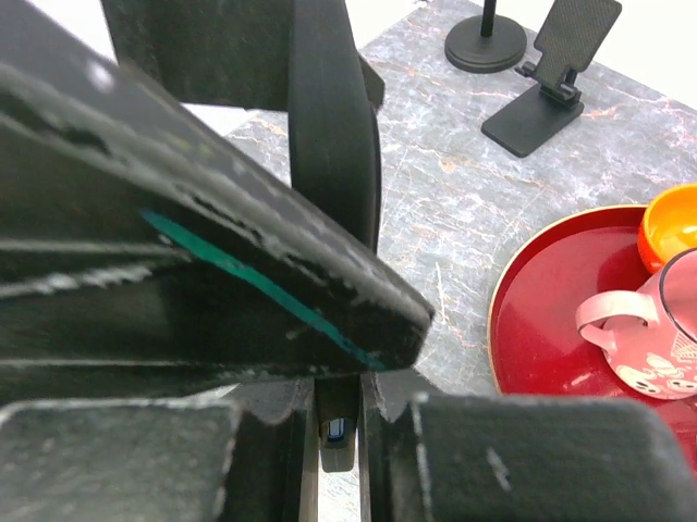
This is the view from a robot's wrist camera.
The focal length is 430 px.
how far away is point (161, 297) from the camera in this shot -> Close to 49 millimeters.
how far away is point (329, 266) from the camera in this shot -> Close to 49 millimeters.
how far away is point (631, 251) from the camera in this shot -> Close to 427 millimeters.
